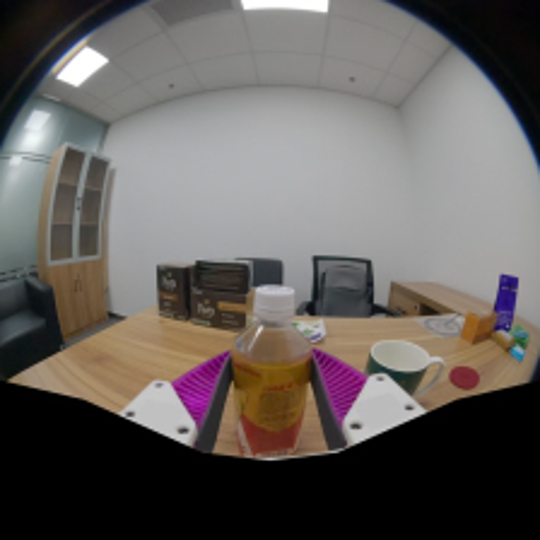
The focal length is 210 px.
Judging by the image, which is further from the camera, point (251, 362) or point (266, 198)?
point (266, 198)

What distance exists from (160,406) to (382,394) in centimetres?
9.9

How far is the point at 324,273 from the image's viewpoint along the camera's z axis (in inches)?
56.76

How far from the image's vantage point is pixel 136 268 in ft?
5.944

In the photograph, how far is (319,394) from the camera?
10.0 centimetres

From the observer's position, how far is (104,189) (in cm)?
156.3

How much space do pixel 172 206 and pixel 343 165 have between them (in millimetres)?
1600

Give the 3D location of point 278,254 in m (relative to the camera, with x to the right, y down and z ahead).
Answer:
(0.059, -0.120, 1.746)

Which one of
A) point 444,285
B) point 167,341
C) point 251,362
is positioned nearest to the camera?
point 251,362

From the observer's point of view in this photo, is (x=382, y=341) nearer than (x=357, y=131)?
Yes

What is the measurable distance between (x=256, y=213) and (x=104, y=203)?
1.690 metres

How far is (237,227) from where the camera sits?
1.736 metres

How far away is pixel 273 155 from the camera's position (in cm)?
165.8

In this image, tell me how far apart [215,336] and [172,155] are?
191.5 cm

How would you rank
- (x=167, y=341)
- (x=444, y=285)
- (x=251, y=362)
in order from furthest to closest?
(x=444, y=285) → (x=167, y=341) → (x=251, y=362)

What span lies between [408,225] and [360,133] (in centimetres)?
100.2

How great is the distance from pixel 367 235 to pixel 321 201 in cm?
49.8

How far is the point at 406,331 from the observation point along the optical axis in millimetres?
544

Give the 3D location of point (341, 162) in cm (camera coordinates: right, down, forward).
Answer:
(62.3, -94.8, 163.9)

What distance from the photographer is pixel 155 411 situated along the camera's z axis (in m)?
0.062

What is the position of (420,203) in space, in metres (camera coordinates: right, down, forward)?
(1.399, -0.610, 1.528)

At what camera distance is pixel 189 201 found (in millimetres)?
1727

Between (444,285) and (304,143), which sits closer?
(444,285)
